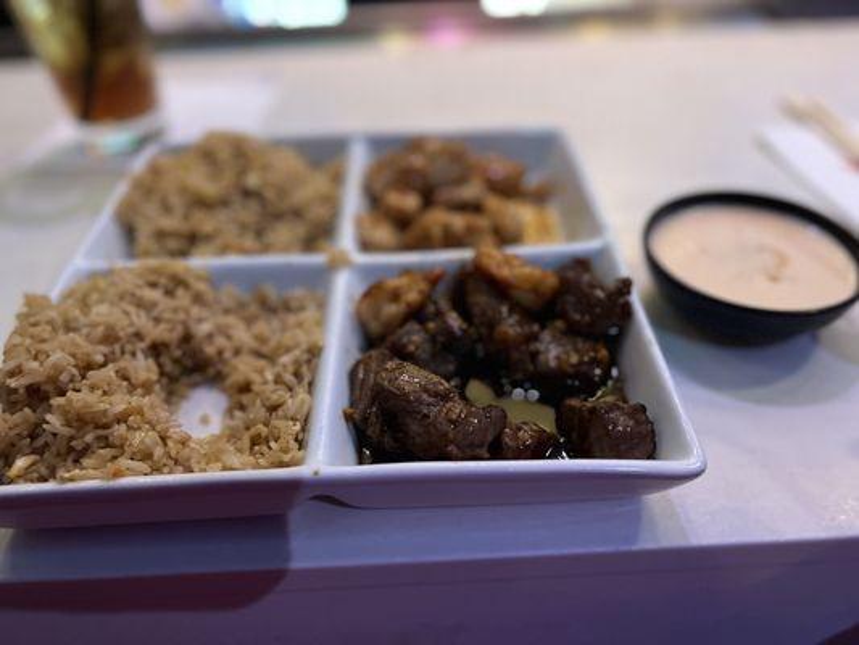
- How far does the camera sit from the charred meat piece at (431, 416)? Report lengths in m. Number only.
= 0.313
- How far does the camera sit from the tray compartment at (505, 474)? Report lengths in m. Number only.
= 0.292
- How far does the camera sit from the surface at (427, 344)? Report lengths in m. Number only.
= 0.360
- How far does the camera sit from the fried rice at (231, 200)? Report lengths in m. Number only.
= 0.452
